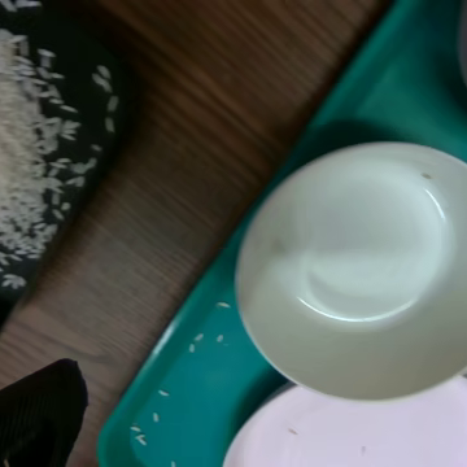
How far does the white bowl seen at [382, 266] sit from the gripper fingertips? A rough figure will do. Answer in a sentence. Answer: The distance separating the white bowl seen at [382, 266] from the fingertips is 5 in.
